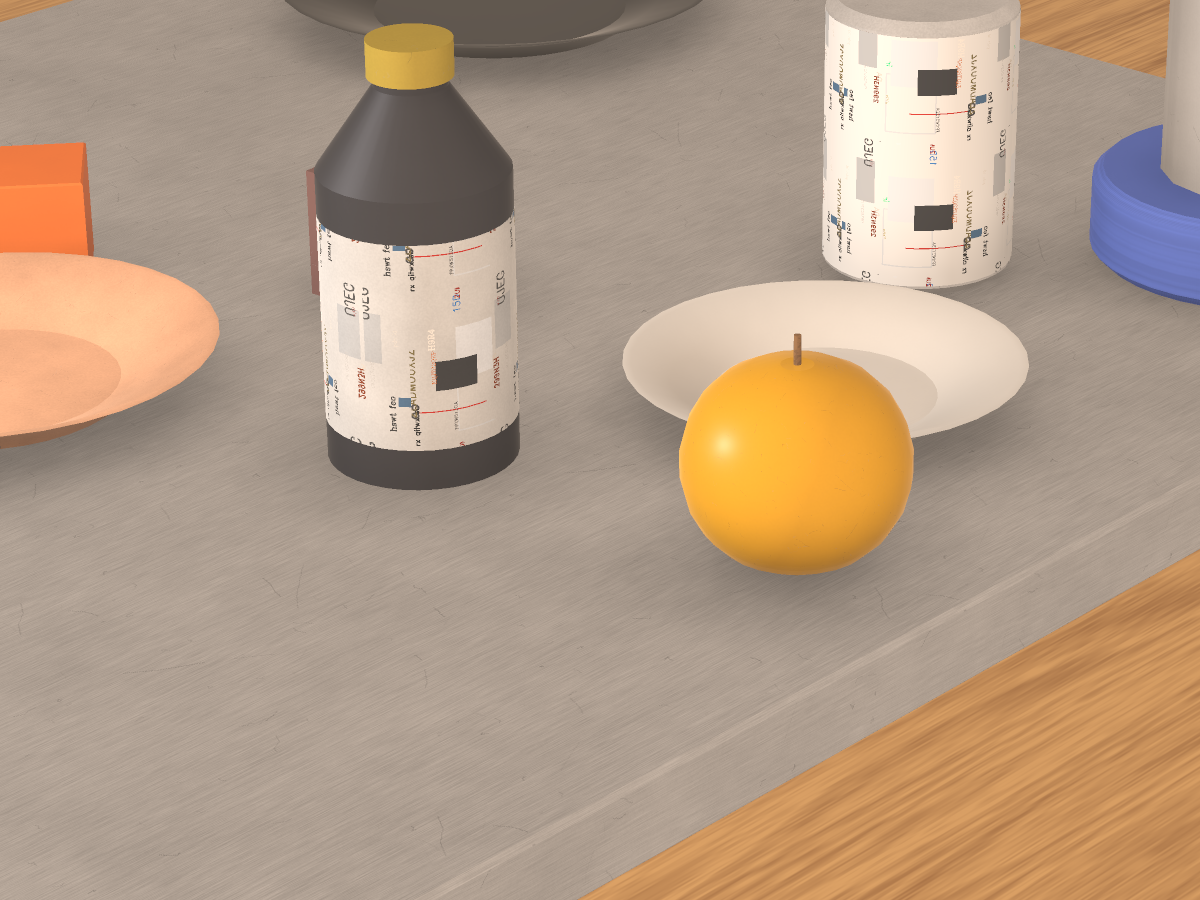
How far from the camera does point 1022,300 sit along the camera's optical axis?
140.4 cm

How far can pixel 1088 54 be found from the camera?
411.5 centimetres

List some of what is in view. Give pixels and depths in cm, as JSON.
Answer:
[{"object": "plate", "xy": [849, 320], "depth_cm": 136.2}]

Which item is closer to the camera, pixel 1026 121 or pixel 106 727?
pixel 106 727

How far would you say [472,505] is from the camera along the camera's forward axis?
1.25 m

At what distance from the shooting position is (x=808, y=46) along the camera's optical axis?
167.5cm

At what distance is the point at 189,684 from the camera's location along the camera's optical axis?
1.14 meters

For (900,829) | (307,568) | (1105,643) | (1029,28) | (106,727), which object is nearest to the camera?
(106,727)

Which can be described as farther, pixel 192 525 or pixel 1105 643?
pixel 1105 643

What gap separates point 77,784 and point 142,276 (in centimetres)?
34.6

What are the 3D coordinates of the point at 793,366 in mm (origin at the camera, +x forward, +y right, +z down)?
(1178, 62, -27)

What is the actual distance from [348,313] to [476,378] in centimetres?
4.9

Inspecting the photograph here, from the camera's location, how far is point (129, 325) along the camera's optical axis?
4.489 ft

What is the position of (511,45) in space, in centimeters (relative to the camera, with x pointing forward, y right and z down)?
(162.1, -3.9, -17.9)

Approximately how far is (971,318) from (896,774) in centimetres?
136.8

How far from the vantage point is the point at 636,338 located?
1332 mm

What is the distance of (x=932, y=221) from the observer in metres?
1.39

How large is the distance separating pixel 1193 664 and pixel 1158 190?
4.797 feet
